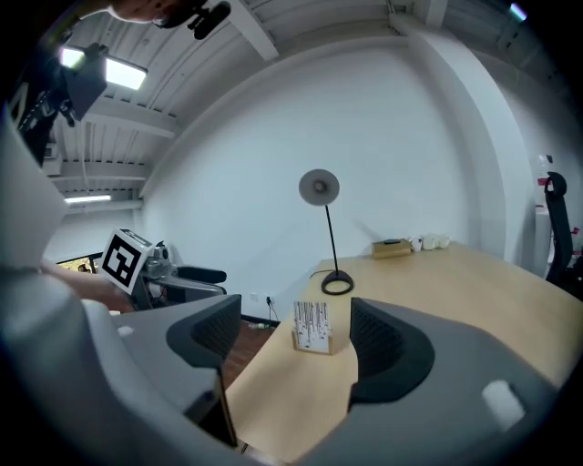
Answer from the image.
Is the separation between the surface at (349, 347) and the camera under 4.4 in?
No
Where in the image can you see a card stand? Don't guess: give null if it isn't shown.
(311, 329)
